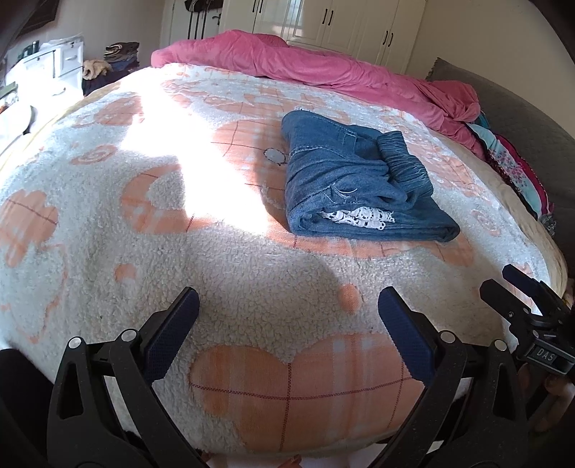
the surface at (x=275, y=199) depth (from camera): 7 inches
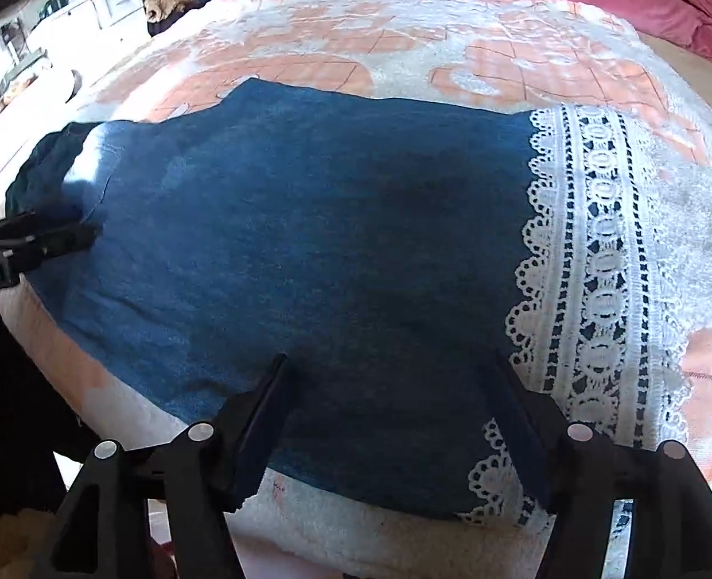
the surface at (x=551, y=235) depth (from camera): 5 inches
